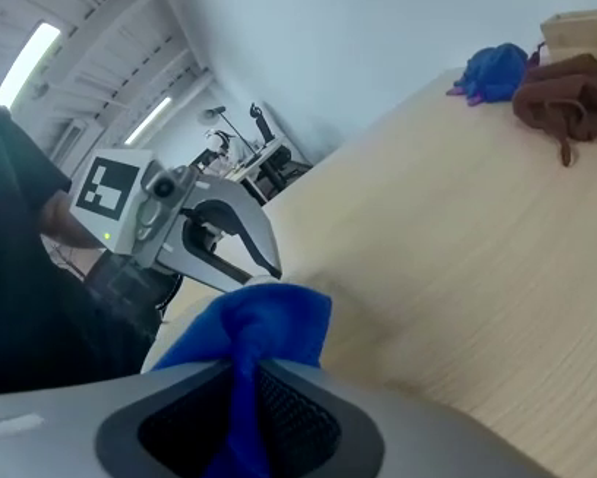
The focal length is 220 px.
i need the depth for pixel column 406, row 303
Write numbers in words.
Seven inches.
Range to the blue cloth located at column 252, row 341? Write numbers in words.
Four inches.
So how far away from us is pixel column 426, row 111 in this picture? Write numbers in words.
Seventeen inches.
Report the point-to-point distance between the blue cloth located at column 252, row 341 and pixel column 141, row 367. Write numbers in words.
Thirteen inches.
